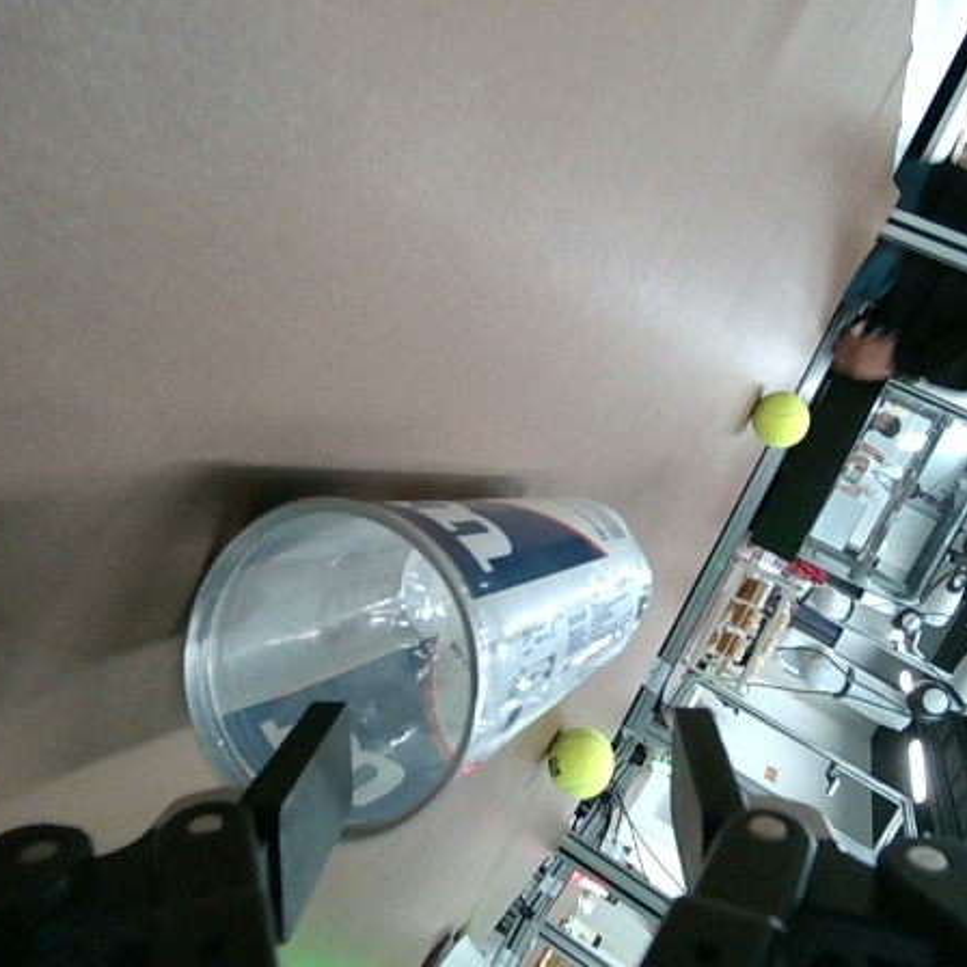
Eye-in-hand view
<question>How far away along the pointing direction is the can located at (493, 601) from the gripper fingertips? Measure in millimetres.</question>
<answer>24 mm along the approach axis.</answer>
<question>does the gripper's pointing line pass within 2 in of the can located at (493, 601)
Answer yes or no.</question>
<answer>Yes.</answer>
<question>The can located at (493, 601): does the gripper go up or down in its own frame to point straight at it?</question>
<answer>The gripper should go up.</answer>
